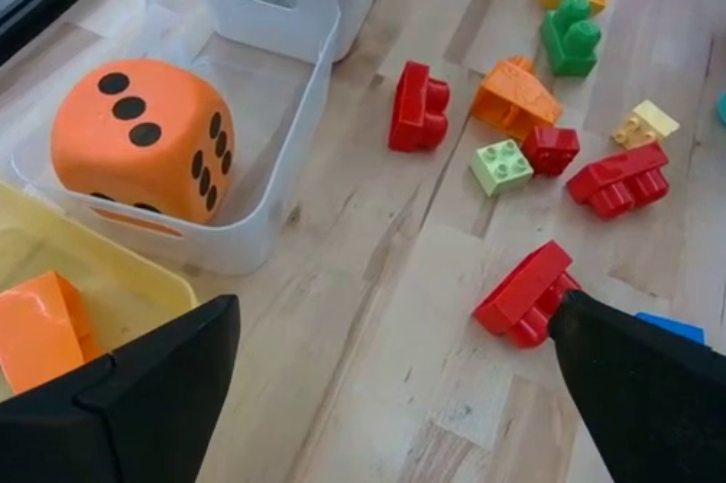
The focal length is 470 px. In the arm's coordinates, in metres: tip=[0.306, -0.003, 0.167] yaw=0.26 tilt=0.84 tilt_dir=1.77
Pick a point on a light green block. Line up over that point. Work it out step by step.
Light green block: pixel (501, 168)
Spot straight below the gripper: (349, 410)
Offset right in the image ≈ 0.107 m
Offset up in the image ≈ 0.162 m
Image right, in the arm's axes = (cos(yaw), sin(yaw)) = (cos(0.26), sin(0.26)) = (0.966, 0.257)
Image up, in the arm's axes = (-sin(yaw), cos(yaw)) = (-0.257, 0.966)
Move = offset right × image right + offset up × image up = 0.107 × (0.966, 0.257) + 0.162 × (-0.257, 0.966) = (0.062, 0.184) m
Target = tip + move = (0.306, -0.003) + (0.062, 0.184) = (0.368, 0.181) m
Distance to move = √(0.062² + 0.184²) = 0.194 m
Lined up to begin with (within 0.02 m)? 0.194 ≥ 0.02, so no
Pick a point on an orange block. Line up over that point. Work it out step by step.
Orange block: pixel (514, 104)
Spot straight below the gripper: (349, 410)
Offset right in the image ≈ 0.121 m
Offset up in the image ≈ 0.214 m
Image right, in the arm's axes = (cos(yaw), sin(yaw)) = (cos(0.26), sin(0.26)) = (0.966, 0.257)
Image up, in the arm's axes = (-sin(yaw), cos(yaw)) = (-0.257, 0.966)
Move = offset right × image right + offset up × image up = 0.121 × (0.966, 0.257) + 0.214 × (-0.257, 0.966) = (0.062, 0.238) m
Target = tip + move = (0.306, -0.003) + (0.062, 0.238) = (0.368, 0.235) m
Distance to move = √(0.062² + 0.238²) = 0.246 m
Lined up to begin with (within 0.02 m)? 0.246 ≥ 0.02, so no
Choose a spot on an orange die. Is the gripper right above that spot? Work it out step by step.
Orange die: pixel (143, 139)
Spot straight below the gripper: (349, 410)
Offset right in the image ≈ -0.115 m
Offset up in the image ≈ 0.124 m
Image right, in the arm's axes = (cos(yaw), sin(yaw)) = (cos(0.26), sin(0.26)) = (0.966, 0.257)
Image up, in the arm's axes = (-sin(yaw), cos(yaw)) = (-0.257, 0.966)
Move = offset right × image right + offset up × image up = -0.115 × (0.966, 0.257) + 0.124 × (-0.257, 0.966) = (-0.143, 0.090) m
Target = tip + move = (0.306, -0.003) + (-0.143, 0.090) = (0.163, 0.087) m
Distance to move = √((-0.143)² + 0.090²) = 0.169 m
Lined up (within 0.02 m)? 0.169 ≥ 0.02, so no
